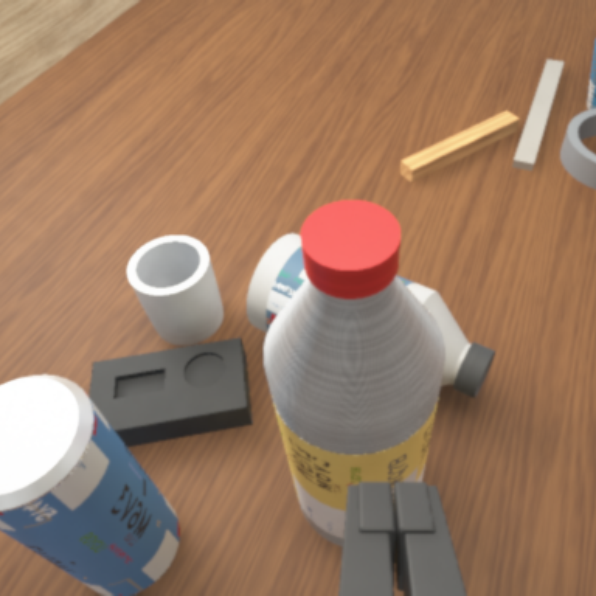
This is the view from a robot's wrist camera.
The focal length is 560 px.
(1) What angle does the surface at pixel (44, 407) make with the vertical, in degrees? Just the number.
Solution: 90
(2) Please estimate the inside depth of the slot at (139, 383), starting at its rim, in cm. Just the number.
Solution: 0.5
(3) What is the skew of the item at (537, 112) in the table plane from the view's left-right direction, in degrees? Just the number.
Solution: 65
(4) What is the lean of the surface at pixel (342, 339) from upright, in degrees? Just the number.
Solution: 29
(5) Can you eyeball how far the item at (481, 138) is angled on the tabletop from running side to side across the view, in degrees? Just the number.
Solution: 31
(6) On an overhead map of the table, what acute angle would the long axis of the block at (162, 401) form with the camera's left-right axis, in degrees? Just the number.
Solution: 8
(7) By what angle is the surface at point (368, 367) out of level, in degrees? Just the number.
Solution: 61
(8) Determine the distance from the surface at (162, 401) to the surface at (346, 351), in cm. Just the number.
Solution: 19.3
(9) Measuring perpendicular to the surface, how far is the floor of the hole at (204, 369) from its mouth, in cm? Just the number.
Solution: 0.3
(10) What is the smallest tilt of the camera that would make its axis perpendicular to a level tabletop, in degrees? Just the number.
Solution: 40
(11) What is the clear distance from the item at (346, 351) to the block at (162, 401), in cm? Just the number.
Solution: 4.0
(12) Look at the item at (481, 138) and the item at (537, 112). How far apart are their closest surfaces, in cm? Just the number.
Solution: 0.7
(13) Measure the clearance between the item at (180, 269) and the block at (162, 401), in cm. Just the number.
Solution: 1.6
